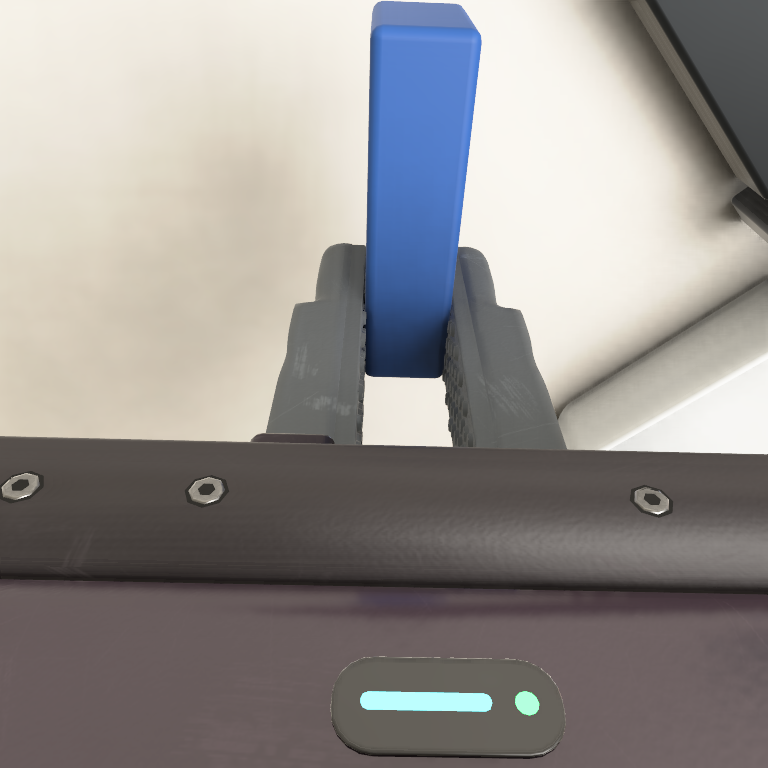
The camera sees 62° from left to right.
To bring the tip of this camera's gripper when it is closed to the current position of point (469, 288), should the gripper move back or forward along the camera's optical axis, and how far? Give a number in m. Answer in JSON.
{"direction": "back", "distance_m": 0.023}

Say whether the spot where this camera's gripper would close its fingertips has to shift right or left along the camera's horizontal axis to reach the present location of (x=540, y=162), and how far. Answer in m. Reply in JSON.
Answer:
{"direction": "right", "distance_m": 0.046}

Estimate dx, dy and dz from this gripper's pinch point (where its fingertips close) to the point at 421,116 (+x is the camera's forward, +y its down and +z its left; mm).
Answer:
(-53, -19, -2)

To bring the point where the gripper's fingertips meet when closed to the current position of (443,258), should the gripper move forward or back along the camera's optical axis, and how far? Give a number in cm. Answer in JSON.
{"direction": "back", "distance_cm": 3.7}

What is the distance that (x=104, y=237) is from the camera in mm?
223

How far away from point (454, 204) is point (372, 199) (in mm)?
15

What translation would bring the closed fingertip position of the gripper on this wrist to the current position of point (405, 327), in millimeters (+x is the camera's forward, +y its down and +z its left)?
(-27, 14, 0)

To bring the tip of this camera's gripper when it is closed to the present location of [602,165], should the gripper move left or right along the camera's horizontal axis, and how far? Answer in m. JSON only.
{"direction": "right", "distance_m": 0.066}

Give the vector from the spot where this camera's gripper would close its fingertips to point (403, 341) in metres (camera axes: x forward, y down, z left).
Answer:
(-0.025, 0.017, 0.001)

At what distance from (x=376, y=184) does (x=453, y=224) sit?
0.054ft

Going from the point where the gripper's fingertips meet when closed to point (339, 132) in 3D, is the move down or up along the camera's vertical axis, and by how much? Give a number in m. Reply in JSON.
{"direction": "up", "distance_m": 0.053}

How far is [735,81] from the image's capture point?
0.172 metres

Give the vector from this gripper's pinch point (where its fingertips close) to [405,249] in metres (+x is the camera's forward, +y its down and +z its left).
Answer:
(-0.038, 0.000, 0.001)

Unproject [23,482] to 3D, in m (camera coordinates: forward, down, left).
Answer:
(0.072, 0.011, 0.040)

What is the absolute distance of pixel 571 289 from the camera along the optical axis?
0.771ft

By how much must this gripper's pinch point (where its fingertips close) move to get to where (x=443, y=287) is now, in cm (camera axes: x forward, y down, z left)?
(-3.3, 0.7, -0.7)

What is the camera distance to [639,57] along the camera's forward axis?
188 mm

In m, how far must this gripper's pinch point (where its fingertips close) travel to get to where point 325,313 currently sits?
0.040

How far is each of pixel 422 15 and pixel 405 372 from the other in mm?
69

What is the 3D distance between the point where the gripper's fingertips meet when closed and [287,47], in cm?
8.3
